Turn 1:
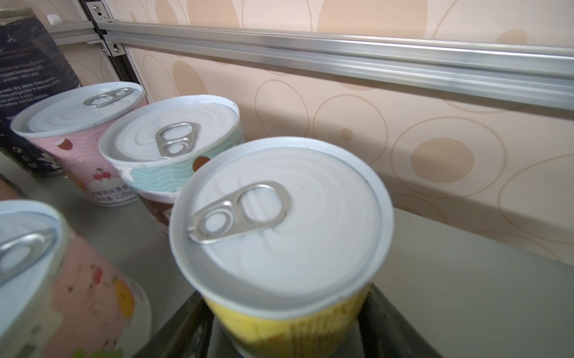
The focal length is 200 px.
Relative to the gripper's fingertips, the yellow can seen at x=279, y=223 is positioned 0 cm left, 4 cm up and 1 cm back.
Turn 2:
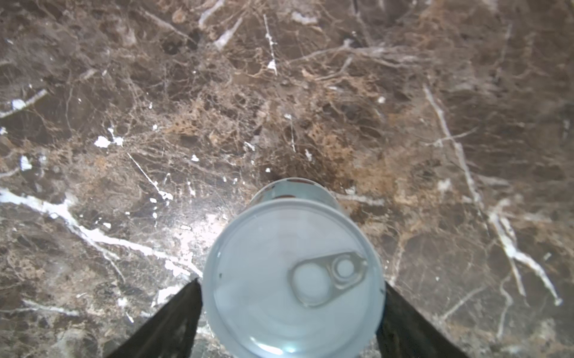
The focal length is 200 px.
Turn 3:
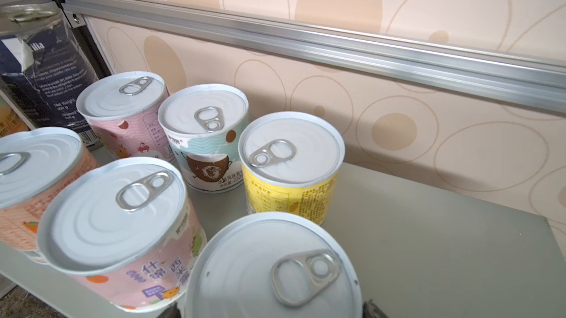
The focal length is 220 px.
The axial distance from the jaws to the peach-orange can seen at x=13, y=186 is 6 cm.
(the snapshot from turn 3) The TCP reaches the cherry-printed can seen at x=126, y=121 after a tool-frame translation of 12 cm left, 5 cm up and 13 cm forward.
